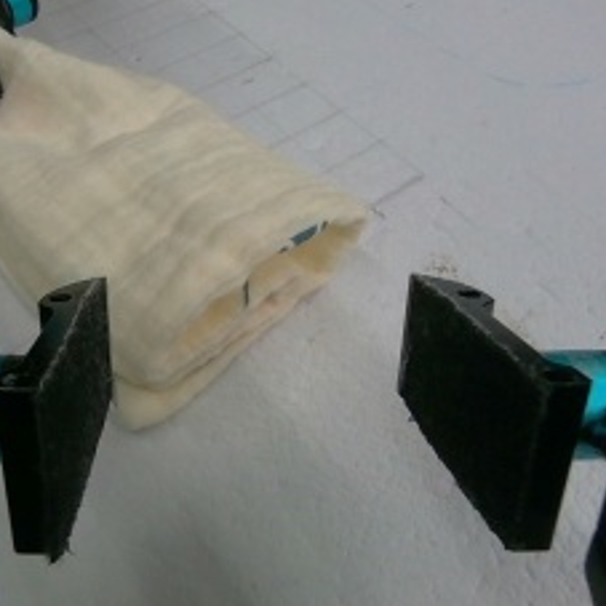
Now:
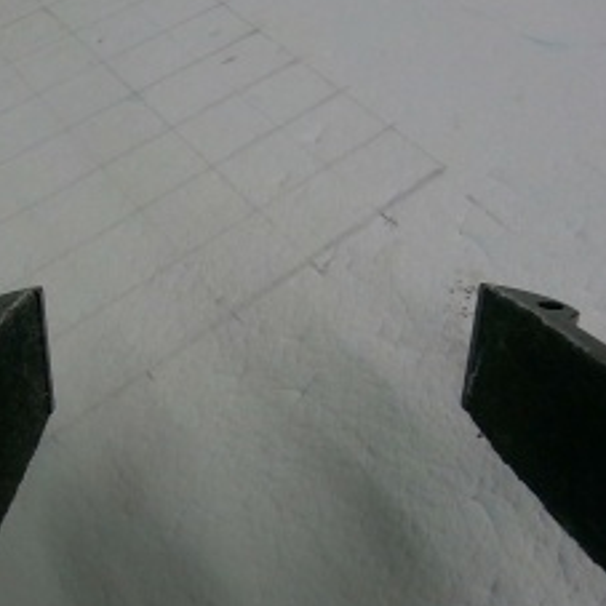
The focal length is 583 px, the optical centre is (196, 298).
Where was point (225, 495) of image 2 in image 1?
[249, 414]
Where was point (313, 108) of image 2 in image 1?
[318, 123]
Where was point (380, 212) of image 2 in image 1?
[372, 207]
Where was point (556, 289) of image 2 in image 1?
[506, 272]
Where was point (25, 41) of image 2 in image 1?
[74, 56]
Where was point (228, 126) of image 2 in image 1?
[247, 135]
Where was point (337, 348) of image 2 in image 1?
[336, 309]
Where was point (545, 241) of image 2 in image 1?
[501, 234]
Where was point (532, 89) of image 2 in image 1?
[495, 116]
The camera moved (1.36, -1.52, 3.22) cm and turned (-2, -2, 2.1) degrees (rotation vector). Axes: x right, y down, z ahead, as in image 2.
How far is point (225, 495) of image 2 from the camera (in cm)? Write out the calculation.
Same point in image 1: (249, 414)
Lens distortion: small
Corrected for the turn = (249, 414) rotated by (2, 2, -2.1) degrees = (273, 391)
Disparity in y = 391 - 495 = -104 px
Pixels from centre = 391 - 298 = 93 px
Depth = (focal length * move down - pixels from centre * move ahead) / disparity = (583 * (-1.52) - 93 * 3.22) / (-104) = (-886.16 - 299.46) / (-104) = -1185.62 / (-104) = 11.4 cm
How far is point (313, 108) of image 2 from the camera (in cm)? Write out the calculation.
Same point in image 1: (318, 123)
Lens distortion: small
Corrected for the turn = (318, 123) rotated by (2, 2, -2.1) degrees = (334, 94)
Disparity in x = 334 - 313 = 21 px
Pixels from centre = 334 - 196 = 138 px
Depth = (focal length * move right - pixels from centre * move ahead) / disparity = (583 * 1.36 - 138 * 3.22) / 21 = (792.88 - 444.36) / 21 = 348.52 / 21 = 16.6 cm
